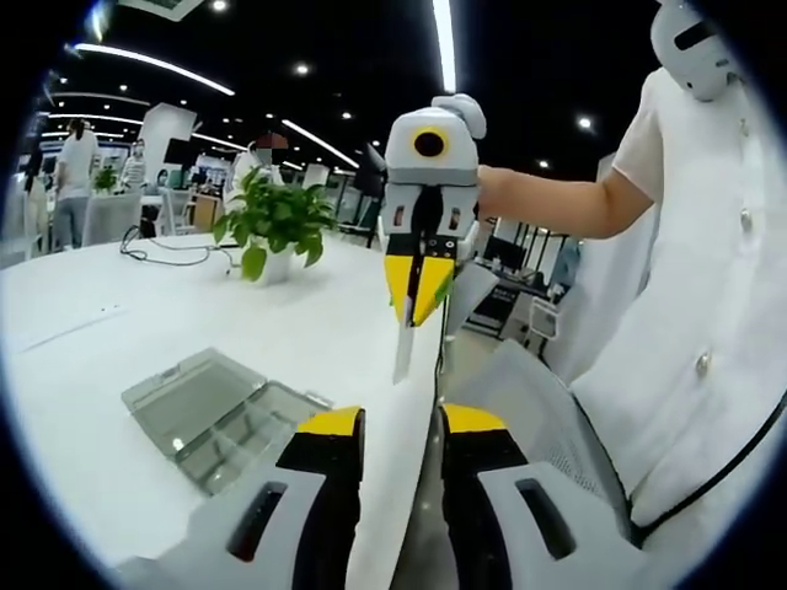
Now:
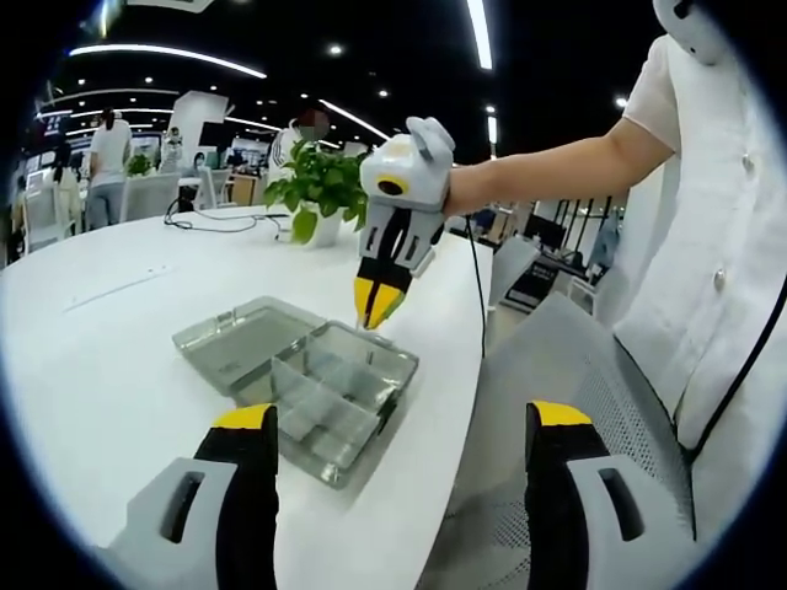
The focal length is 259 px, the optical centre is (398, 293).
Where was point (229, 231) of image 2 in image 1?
[182, 264]
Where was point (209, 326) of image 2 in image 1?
[156, 382]
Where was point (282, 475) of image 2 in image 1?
hidden
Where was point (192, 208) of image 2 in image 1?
[153, 230]
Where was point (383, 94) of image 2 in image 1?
[346, 116]
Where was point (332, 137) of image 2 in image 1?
[295, 158]
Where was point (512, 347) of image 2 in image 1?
[464, 396]
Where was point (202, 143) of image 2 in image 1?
[167, 160]
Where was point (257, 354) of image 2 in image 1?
[202, 416]
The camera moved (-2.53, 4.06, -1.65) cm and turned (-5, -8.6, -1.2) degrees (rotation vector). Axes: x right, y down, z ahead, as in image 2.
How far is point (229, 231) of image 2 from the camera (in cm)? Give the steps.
Match in image 1: (182, 264)
Lens distortion: too large to triangulate
Estimated depth ≈ 67.7 cm
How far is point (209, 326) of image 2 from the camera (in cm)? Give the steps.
Match in image 1: (156, 382)
Lens distortion: too large to triangulate
Estimated depth ≈ 24.6 cm
